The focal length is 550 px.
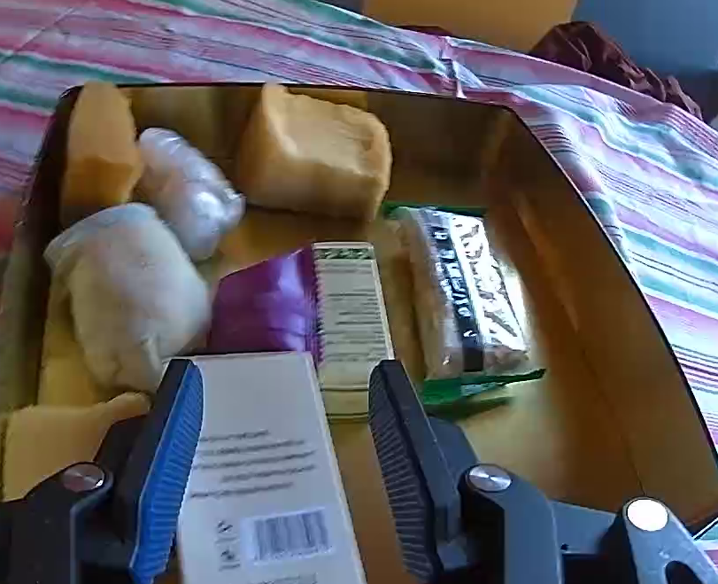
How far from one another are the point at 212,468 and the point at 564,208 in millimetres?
239

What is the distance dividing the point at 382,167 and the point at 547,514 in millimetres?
230

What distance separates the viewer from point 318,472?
0.16 m

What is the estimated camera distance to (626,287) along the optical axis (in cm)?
25.5

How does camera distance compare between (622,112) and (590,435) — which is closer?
(590,435)

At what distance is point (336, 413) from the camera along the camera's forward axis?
0.726ft

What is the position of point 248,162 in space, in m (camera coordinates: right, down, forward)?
(-0.057, -0.067, 0.275)

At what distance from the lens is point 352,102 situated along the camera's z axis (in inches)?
11.86

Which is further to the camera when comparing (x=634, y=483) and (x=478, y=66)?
(x=478, y=66)

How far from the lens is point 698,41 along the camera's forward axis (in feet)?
2.83

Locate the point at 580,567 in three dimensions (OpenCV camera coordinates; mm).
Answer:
(35, 42, 71)

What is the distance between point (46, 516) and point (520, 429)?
227 mm

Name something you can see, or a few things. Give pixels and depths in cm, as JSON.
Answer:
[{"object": "purple packet", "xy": [266, 306], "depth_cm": 20.6}, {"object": "white card", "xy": [270, 497], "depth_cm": 15.1}, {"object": "cereal bar", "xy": [464, 293], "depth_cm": 24.6}, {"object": "gold box", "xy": [616, 319], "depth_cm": 26.2}]

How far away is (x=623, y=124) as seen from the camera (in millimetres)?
493

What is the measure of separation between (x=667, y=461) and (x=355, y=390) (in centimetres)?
15.9

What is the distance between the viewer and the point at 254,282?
0.706ft

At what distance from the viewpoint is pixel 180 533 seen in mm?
137

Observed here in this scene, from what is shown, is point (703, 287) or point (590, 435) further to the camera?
point (703, 287)
